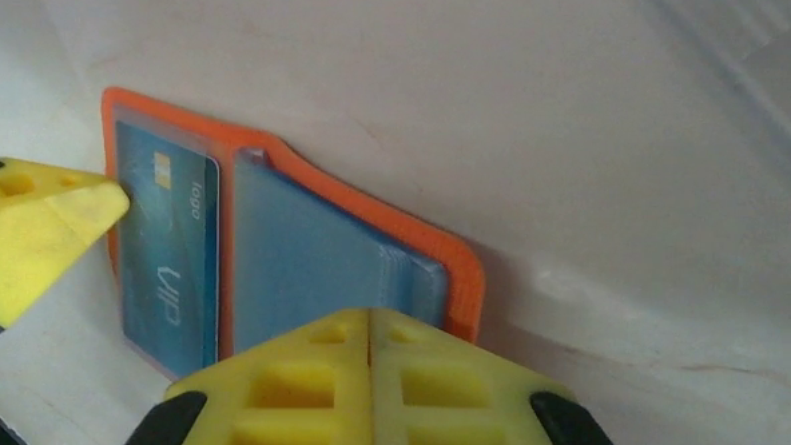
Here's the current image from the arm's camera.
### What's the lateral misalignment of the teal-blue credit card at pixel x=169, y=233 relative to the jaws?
About 6.4 cm left, I think.

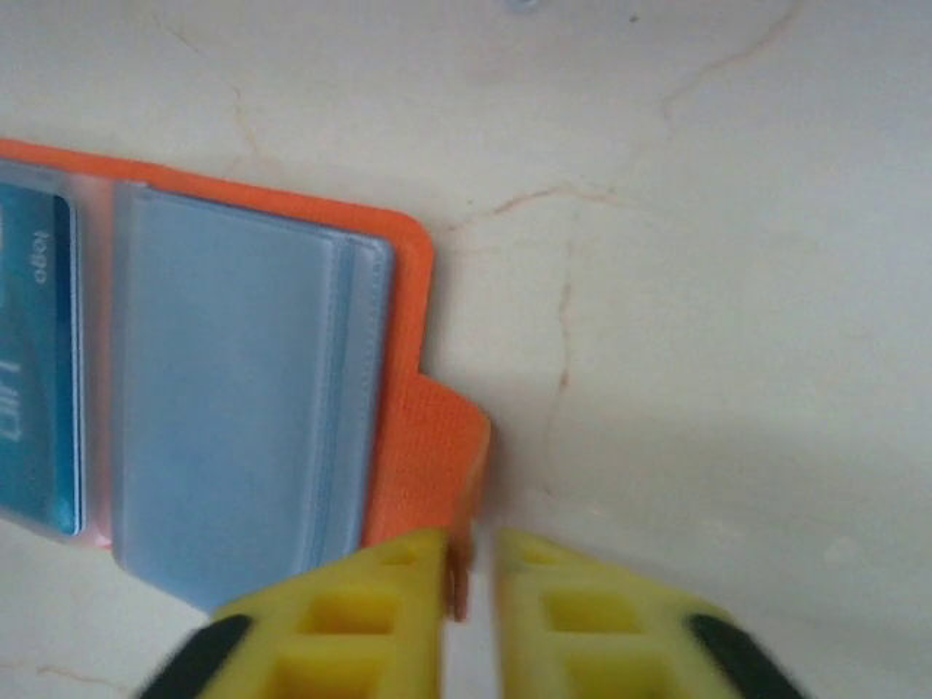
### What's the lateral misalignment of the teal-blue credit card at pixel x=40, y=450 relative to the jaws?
About 10.7 cm left, I think.

